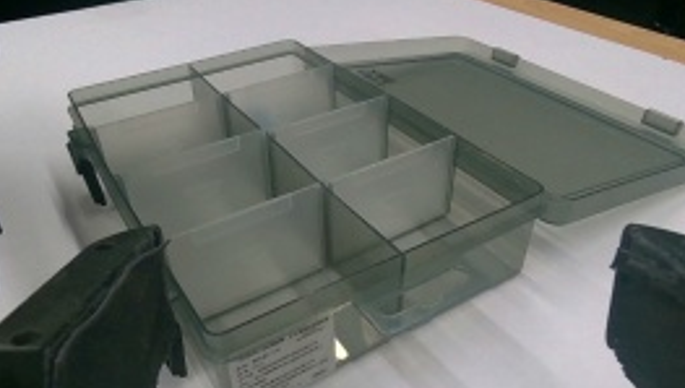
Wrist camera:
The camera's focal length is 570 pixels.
Question: Compared with the spot at pixel x=82, y=121, is the spot at pixel x=110, y=69 closer to the camera?
Answer: no

Question: Measure the straight-line distance from the spot at pixel x=82, y=121 to the spot at pixel x=405, y=300.
Answer: approximately 17.6 centimeters

Question: Please report the distance between the lens and the spot at pixel x=194, y=381.
Answer: approximately 18.7 centimeters

Question: Depth of the spot at pixel x=446, y=167 from the viewer?
Answer: approximately 24.2 centimeters

Question: what depth is the spot at pixel x=19, y=345 at
Answer: approximately 6.1 centimeters

Question: What's the z-distance of the spot at pixel x=29, y=269 from the camera?
Answer: approximately 23.7 centimeters

Question: What depth would a depth sensor at the camera report for the spot at pixel x=405, y=300?
Answer: approximately 18.6 centimeters

